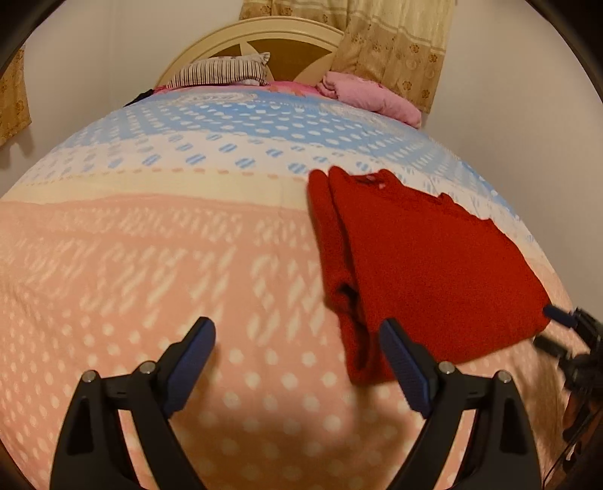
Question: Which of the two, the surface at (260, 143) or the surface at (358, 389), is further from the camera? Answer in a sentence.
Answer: From the camera's viewpoint, the farther of the surface at (260, 143) and the surface at (358, 389) is the surface at (260, 143).

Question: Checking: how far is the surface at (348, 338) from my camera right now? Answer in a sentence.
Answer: The surface at (348, 338) sits 14.8 centimeters from the camera.

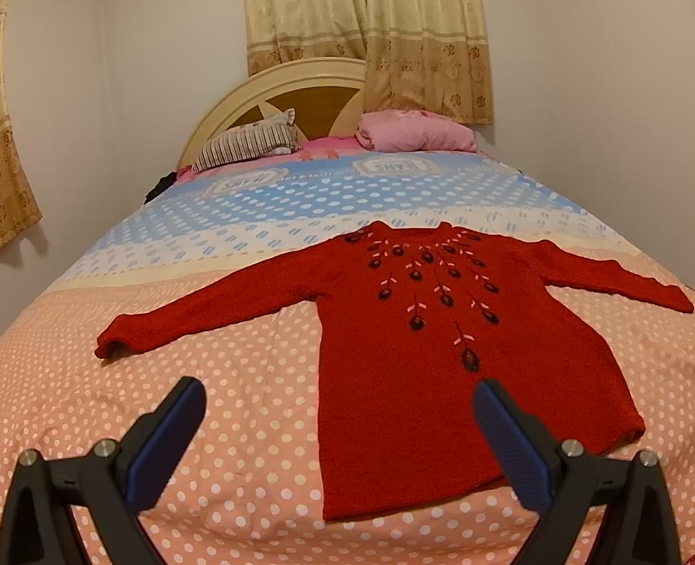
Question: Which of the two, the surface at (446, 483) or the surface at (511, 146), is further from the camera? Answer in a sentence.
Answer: From the camera's viewpoint, the farther of the surface at (446, 483) and the surface at (511, 146) is the surface at (511, 146).

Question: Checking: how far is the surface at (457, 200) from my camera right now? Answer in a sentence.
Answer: The surface at (457, 200) sits 80.1 centimeters from the camera.

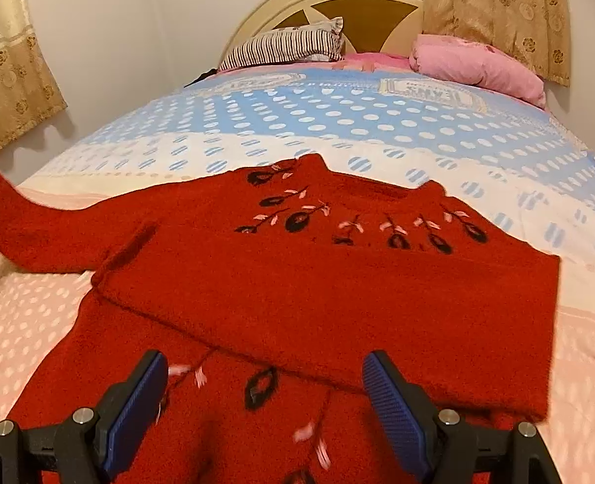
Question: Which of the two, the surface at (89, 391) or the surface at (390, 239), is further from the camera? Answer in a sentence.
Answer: From the camera's viewpoint, the farther of the surface at (89, 391) and the surface at (390, 239) is the surface at (390, 239).

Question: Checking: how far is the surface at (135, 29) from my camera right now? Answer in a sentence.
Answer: The surface at (135, 29) sits 150.1 centimeters from the camera.

